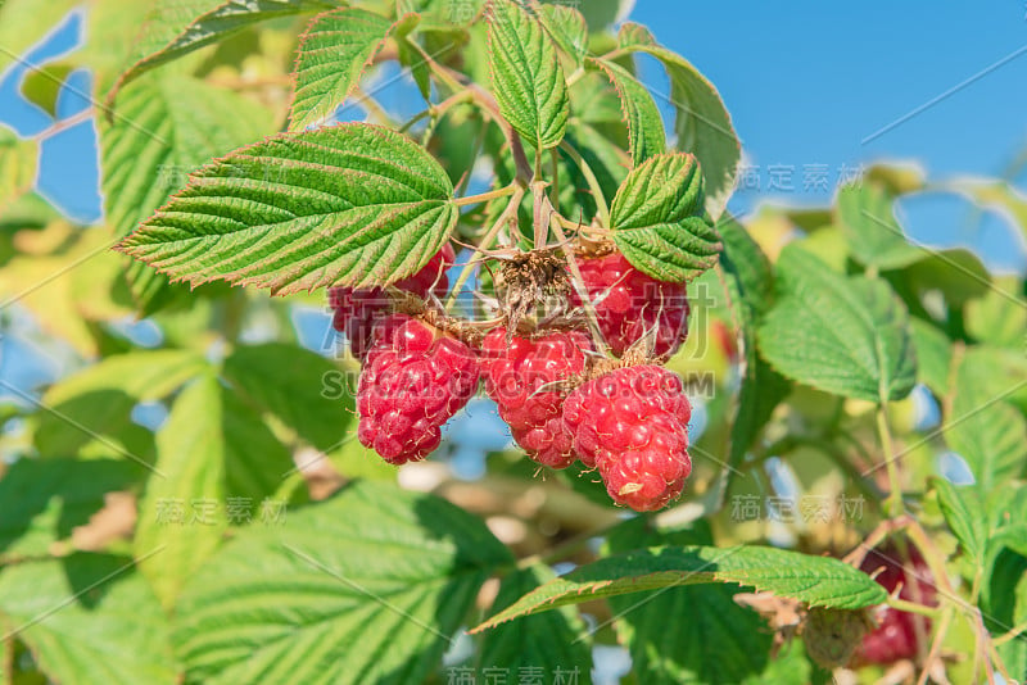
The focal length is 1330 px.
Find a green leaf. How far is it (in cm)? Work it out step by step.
Pixel: (702, 568)
Edges: (471, 630), (868, 576)
Apparent span = sqrt((868 - 471)^2 + (630 - 576)^2) = 401 px
Physical span ≈ 6.7 cm
Depth = focal length * physical span / apparent span = 1330 * 6.7 / 401 = 22.2 cm
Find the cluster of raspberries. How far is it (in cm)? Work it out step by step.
Pixel: (532, 380)
Edges: (354, 354), (688, 403)
Apparent span = sqrt((688 - 354)^2 + (403 - 354)^2) = 338 px
Physical span ≈ 5.2 cm
Depth = focal length * physical span / apparent span = 1330 * 5.2 / 338 = 20.5 cm
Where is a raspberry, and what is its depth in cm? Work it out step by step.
Pixel: (411, 388)
Edges: (387, 461), (431, 327)
Apparent span = sqrt((431 - 387)^2 + (461 - 327)^2) = 141 px
Physical span ≈ 2.2 cm
Depth = focal length * physical span / apparent span = 1330 * 2.2 / 141 = 20.8 cm
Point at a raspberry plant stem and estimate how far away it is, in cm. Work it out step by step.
Pixel: (580, 290)
Edges: (551, 205), (606, 355)
Apparent span = sqrt((606 - 551)^2 + (355 - 205)^2) = 160 px
Physical span ≈ 2.4 cm
Depth = focal length * physical span / apparent span = 1330 * 2.4 / 160 = 19.9 cm
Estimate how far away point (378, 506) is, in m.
0.29
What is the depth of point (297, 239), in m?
0.19
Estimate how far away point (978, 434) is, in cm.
29.4
